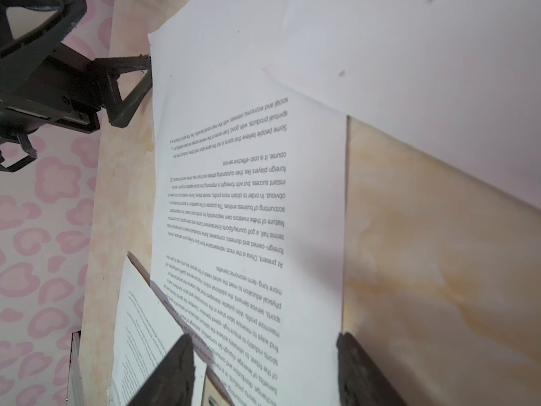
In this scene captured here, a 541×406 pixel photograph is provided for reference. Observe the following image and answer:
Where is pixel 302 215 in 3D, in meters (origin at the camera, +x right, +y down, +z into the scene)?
(0.014, 0.005, 0.120)

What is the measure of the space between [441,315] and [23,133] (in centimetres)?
32.3

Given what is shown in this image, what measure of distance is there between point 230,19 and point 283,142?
0.100 m

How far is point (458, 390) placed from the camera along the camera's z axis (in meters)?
0.077

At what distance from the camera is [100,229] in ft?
1.433

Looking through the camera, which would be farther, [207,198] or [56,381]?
[56,381]

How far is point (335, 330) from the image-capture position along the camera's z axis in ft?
0.348

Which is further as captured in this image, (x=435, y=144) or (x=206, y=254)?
(x=206, y=254)

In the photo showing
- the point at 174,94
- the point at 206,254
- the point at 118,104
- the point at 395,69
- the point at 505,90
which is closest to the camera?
the point at 505,90

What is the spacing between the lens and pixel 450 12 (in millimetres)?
80

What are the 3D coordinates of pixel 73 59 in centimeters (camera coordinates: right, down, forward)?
(-18.9, -12.9, 24.1)

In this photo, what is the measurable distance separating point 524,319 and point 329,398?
0.073 metres

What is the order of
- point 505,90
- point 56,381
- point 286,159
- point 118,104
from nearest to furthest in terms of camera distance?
point 505,90 < point 286,159 < point 118,104 < point 56,381

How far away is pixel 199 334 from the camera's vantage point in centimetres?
18.3

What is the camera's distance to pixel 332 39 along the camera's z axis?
11.1cm

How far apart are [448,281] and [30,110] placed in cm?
28.3

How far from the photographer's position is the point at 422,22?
0.085 meters

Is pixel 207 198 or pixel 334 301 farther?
pixel 207 198

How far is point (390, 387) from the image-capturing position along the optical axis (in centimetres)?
6.9

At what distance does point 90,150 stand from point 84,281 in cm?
29.2

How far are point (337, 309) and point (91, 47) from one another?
623 millimetres

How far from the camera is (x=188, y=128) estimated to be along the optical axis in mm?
208

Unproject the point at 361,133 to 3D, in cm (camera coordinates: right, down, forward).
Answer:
(3.5, -2.5, 10.0)
